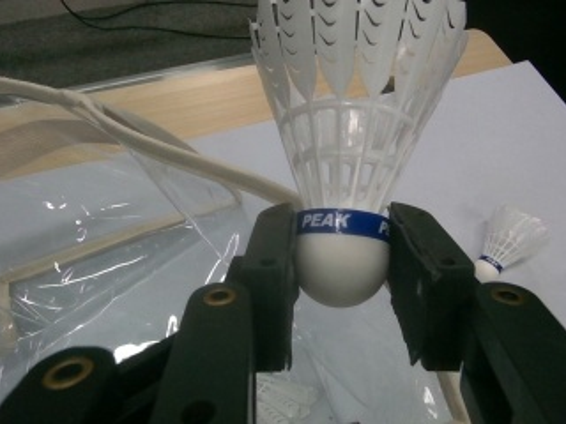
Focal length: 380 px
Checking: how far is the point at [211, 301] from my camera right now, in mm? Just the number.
71

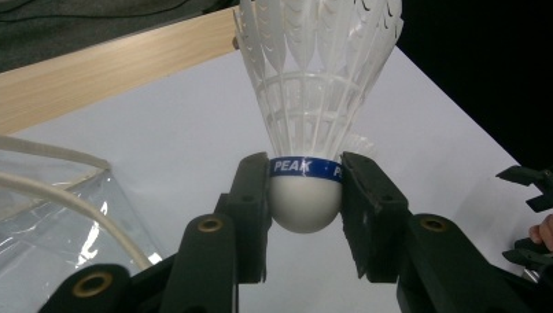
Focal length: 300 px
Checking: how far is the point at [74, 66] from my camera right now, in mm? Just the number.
388

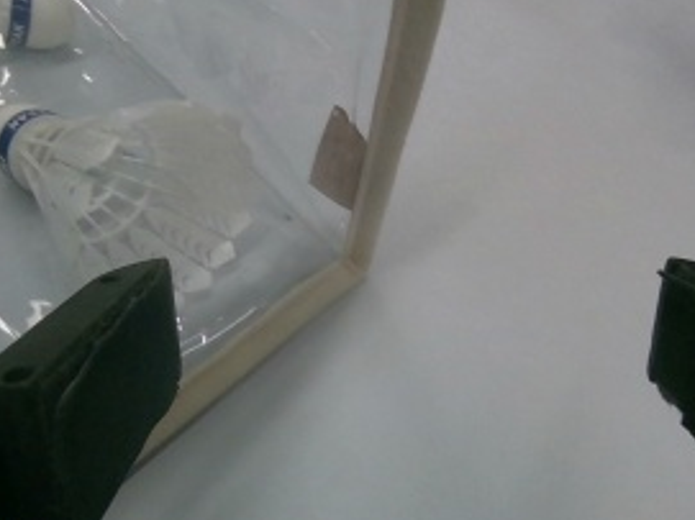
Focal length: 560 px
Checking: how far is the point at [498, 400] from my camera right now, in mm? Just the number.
184

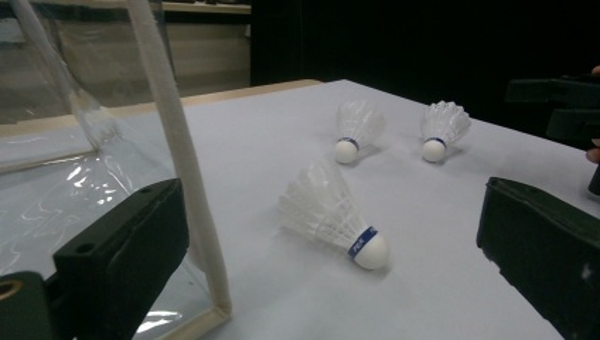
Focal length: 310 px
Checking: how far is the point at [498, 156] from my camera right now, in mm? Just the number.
402

